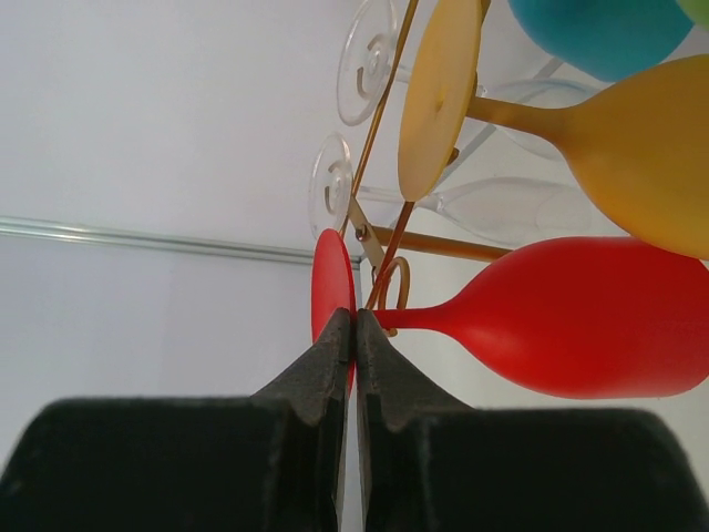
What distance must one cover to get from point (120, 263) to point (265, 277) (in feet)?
1.04

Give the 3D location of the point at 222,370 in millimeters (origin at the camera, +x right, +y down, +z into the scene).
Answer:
(-296, 228, 938)

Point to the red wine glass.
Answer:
(577, 316)

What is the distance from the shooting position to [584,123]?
0.16 metres

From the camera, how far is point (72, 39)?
1.667ft

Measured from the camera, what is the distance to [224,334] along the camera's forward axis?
38.08 inches

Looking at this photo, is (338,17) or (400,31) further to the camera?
(338,17)

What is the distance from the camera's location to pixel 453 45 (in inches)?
5.51

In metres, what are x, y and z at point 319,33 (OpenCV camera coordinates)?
(-0.047, -0.284, 0.526)

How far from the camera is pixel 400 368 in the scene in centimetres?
9.2

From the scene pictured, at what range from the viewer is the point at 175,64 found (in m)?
0.55

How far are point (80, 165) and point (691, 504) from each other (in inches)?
34.13

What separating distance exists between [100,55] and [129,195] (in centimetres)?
32.9

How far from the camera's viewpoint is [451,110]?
135mm

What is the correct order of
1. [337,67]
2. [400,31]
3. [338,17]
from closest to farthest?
[400,31]
[338,17]
[337,67]

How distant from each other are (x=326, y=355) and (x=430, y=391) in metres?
0.03

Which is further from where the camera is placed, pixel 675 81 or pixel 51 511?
pixel 675 81

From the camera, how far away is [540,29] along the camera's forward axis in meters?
0.25
